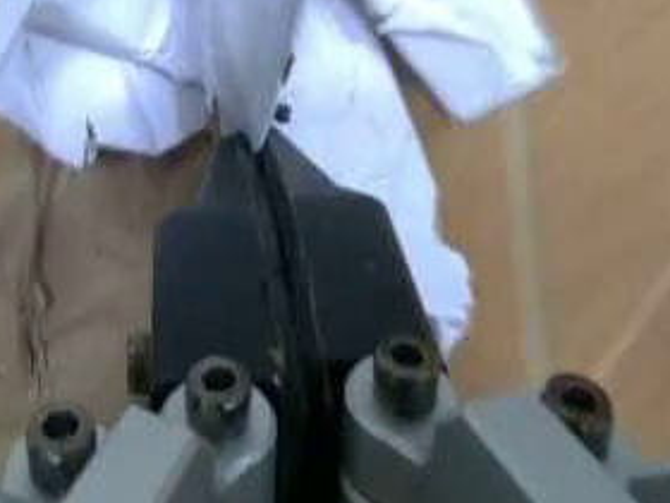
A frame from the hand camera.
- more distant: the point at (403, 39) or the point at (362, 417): The point at (403, 39).
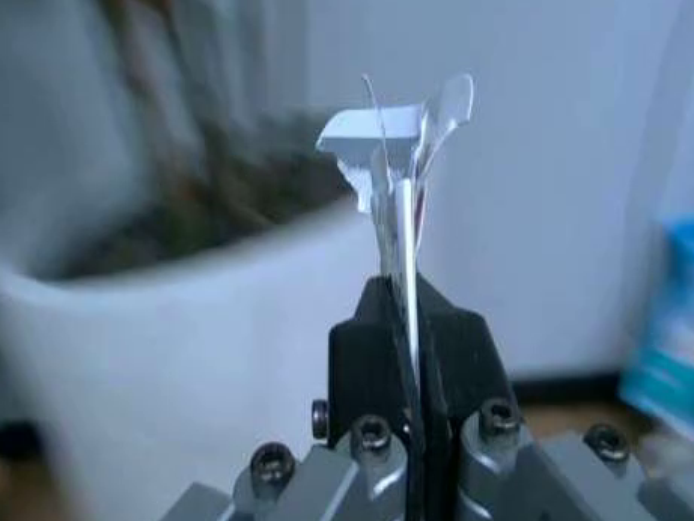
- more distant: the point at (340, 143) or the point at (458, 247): The point at (458, 247).
